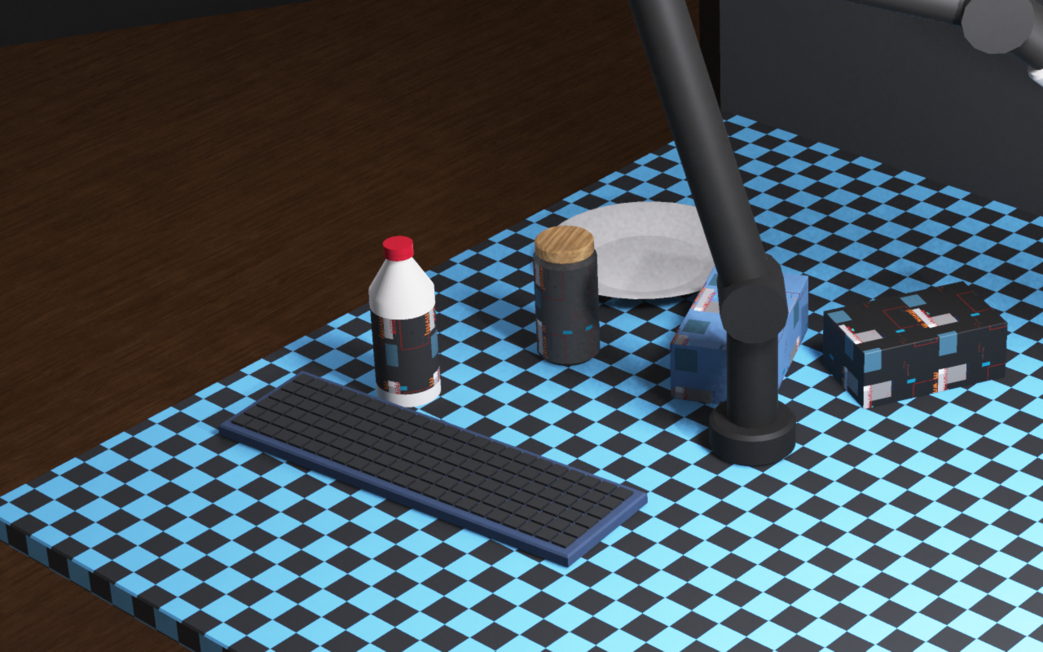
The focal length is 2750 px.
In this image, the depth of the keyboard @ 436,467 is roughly 267 cm.
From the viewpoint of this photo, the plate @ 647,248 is 308 cm away.
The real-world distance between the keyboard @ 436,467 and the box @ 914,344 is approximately 50 cm.
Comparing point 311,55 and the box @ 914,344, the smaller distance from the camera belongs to the box @ 914,344.
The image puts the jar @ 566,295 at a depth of 282 cm.
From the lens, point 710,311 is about 282 cm away.
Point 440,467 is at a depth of 267 cm.
